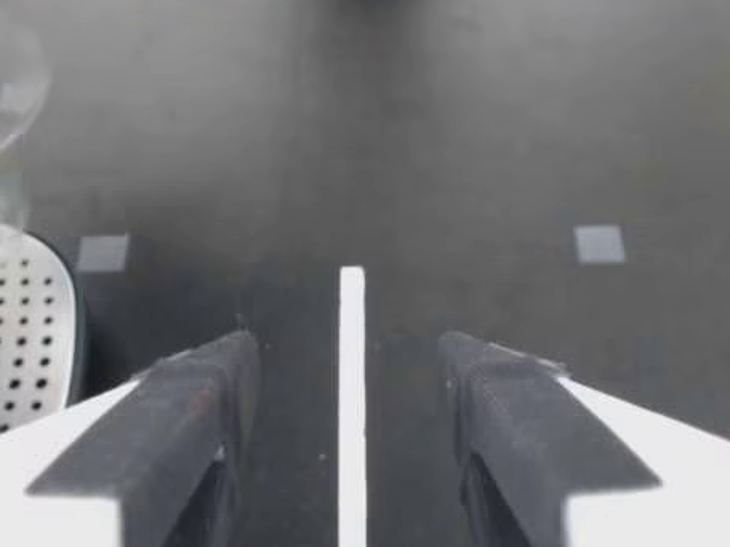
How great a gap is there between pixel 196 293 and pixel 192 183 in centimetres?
5.7

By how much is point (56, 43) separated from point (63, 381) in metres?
0.205

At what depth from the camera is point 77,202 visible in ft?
1.429

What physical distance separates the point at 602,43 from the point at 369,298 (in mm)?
180

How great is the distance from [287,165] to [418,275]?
0.081m

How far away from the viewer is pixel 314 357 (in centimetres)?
39.1

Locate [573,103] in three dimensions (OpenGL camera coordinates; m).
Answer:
(0.094, 0.077, -0.464)

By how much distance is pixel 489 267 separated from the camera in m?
0.413

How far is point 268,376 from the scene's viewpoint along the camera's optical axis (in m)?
0.386

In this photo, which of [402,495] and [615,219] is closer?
[402,495]

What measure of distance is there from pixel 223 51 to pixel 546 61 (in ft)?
0.497

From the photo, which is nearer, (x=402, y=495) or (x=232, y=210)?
(x=402, y=495)

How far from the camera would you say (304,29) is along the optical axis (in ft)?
1.617

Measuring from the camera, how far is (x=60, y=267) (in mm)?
379

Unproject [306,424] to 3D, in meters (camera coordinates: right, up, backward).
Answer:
(-0.021, -0.056, -0.374)

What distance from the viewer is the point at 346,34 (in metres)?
0.491

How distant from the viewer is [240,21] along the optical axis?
0.497m

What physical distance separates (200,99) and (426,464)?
205 millimetres

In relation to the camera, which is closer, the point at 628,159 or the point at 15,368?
the point at 15,368

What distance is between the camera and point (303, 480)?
36.2 cm

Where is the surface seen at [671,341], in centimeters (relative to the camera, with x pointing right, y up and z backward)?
(11.8, -2.6, -39.3)
